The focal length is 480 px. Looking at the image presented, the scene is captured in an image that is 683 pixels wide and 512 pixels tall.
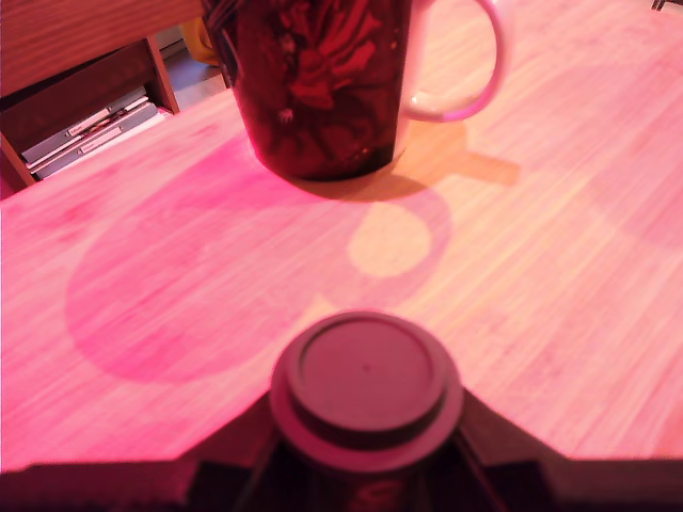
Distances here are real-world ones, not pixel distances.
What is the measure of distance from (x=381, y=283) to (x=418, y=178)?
5.3cm

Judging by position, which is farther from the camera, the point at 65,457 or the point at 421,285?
the point at 421,285

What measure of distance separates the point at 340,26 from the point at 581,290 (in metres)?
0.107

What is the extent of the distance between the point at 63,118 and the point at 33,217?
1052mm

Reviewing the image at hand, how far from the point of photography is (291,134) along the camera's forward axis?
17.3 cm

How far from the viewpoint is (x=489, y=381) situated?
0.133 metres

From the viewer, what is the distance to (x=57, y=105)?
3.408ft

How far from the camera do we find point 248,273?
16.2 centimetres

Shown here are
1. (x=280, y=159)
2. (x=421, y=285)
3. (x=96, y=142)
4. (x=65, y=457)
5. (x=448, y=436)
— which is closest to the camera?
(x=448, y=436)

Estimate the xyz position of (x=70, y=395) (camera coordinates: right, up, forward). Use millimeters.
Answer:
(-78, -38, 138)

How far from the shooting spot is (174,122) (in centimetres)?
22.1

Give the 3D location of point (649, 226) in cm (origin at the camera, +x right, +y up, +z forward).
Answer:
(10.3, 1.2, 16.5)

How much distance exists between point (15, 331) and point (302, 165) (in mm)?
110

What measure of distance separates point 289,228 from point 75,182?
9.5 cm

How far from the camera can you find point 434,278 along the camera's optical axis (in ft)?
0.512

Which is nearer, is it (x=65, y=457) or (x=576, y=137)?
(x=65, y=457)

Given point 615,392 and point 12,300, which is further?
point 12,300

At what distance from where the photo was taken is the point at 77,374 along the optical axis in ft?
0.464

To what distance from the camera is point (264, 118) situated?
17.3 centimetres

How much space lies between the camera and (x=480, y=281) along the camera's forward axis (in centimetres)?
15.5

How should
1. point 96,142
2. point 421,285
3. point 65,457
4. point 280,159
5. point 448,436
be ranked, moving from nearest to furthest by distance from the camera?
point 448,436, point 65,457, point 421,285, point 280,159, point 96,142

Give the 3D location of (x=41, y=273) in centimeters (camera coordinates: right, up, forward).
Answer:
(-10.5, -0.5, 16.7)

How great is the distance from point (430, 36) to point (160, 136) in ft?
0.490
